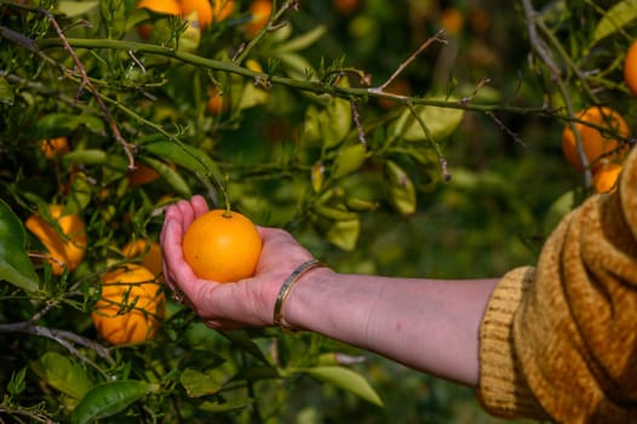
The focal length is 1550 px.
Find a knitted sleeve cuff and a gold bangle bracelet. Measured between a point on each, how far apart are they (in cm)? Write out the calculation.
Knitted sleeve cuff: pixel (501, 351), depth ≈ 127.7 cm
Gold bangle bracelet: pixel (288, 288), depth ≈ 137.4 cm
Difference in the image plane ≈ 18.4 cm
Depth difference = 137.4 - 127.7 = 9.7 cm
Straight-line distance = √(difference in the image plane² + depth difference²) = √(18.4² + 9.7²) = 20.8 cm
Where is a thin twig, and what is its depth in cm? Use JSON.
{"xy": [92, 89], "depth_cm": 131.1}
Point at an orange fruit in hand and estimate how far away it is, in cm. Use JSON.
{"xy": [222, 246], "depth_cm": 138.5}
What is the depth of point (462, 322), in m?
1.309
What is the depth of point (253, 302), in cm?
137.6
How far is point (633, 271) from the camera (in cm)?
117.5
